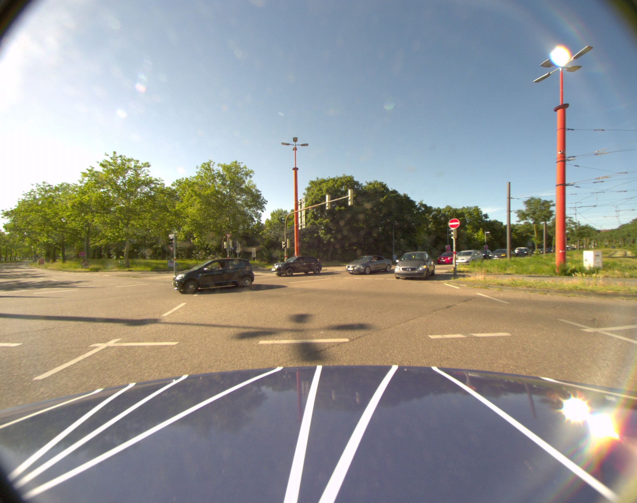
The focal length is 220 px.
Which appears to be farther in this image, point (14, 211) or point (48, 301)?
point (14, 211)

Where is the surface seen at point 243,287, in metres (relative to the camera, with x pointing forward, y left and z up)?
(10.80, 3.68, -1.64)

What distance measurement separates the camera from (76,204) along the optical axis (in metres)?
24.3

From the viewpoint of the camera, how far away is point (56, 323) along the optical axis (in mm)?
5837

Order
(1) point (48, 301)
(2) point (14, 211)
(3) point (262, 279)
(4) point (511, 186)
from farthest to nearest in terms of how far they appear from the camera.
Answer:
(2) point (14, 211)
(4) point (511, 186)
(3) point (262, 279)
(1) point (48, 301)

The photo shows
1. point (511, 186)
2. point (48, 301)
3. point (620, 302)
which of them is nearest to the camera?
point (620, 302)

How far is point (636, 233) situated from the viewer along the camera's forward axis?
60.7m

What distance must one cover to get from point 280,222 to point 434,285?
67261mm

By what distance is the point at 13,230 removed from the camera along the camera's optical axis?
53469mm

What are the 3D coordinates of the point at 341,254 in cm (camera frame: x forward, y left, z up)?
(3372, -328, -13)

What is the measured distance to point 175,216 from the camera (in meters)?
34.7

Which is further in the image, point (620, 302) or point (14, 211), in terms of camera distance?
point (14, 211)

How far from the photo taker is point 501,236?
221 feet

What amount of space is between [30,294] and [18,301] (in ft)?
9.09

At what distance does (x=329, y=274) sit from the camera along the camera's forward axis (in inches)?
707

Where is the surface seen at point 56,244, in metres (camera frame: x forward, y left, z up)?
(53.06, 62.49, 2.29)

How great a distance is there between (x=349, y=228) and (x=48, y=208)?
1834 inches

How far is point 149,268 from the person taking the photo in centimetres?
2827

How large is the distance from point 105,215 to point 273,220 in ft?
141

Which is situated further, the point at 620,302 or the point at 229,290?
the point at 229,290

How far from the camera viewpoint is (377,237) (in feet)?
115

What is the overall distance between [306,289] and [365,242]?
82.6 ft

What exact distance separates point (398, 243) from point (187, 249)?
44.7 metres
